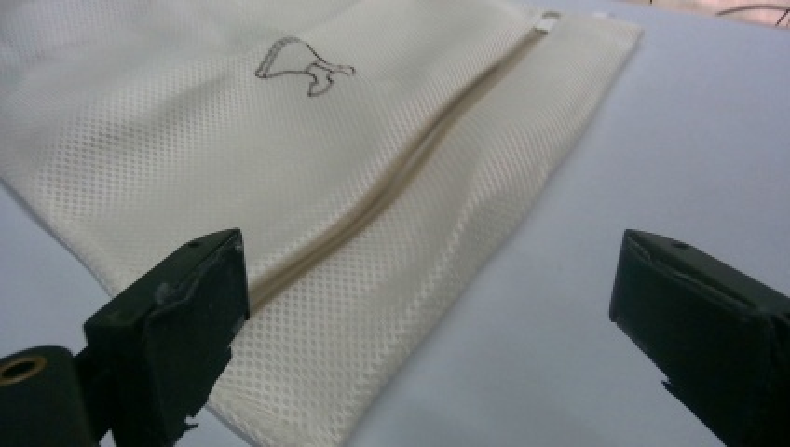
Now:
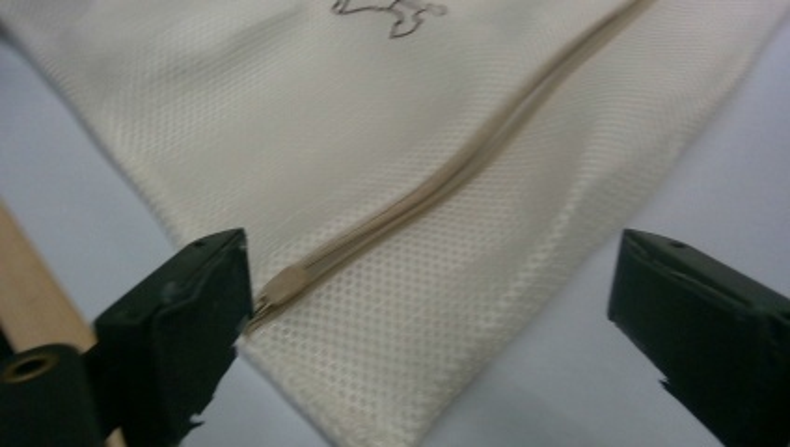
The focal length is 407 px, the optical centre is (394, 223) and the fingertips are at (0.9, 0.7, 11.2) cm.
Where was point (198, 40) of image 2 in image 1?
[129, 109]
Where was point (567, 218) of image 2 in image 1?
[458, 236]
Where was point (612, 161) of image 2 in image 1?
[494, 185]
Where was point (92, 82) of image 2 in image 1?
[22, 155]
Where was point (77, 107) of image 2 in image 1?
[7, 178]
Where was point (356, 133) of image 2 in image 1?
[281, 181]
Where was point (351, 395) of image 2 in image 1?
[284, 410]
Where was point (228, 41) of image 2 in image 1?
[158, 109]
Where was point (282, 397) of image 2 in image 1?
[220, 420]
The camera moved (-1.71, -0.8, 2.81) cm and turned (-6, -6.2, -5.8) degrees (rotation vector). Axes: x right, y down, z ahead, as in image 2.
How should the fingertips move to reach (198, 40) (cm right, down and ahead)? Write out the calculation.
Match in image 1: (129, 109)
Lens distortion: small
Corrected for the turn = (129, 109) rotated by (6, 6.2, 5.8) degrees = (194, 46)
Disparity in y = 46 - 40 = 6 px, too small to triangulate
Depth ≈ 23.7 cm
Right of the camera ≈ -11.5 cm
Down from the camera ≈ -10.8 cm
From the fingertips = (right, down, depth) - fingertips = (-11.5, -10.8, 23.7) - (0.9, 0.7, 11.2) = (-12.4, -11.5, 12.5) cm
Between the fingers? no
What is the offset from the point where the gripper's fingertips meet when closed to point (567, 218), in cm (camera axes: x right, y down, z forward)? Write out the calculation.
Match in image 1: (458, 236)
Lens distortion: small
Corrected for the turn = (458, 236) rotated by (6, 6.2, 5.8) degrees = (505, 202)
Disparity in x = 505 - 567 = -62 px
Pixels from centre = 505 - 394 = 111 px
Depth = (focal length · move right - pixels from centre · move ahead) / disparity = (407 · (-1.71) - 111 · 2.81) / (-62) = (-695.97 - 311.91) / (-62) = -1007.88 / (-62) = 16.3 cm
Right of the camera = (x - centre x) · depth / focal length = (567 - 394) · 16.3 / 407 = 6.9 cm
Down from the camera = (y - centre y) · depth / focal length = (218 - 223) · 16.3 / 407 = -0.2 cm
From the fingertips = (right, down, depth) - fingertips = (6.9, -0.2, 16.3) - (0.9, 0.7, 11.2) = (6.0, -0.9, 5.1) cm
Between the fingers? no
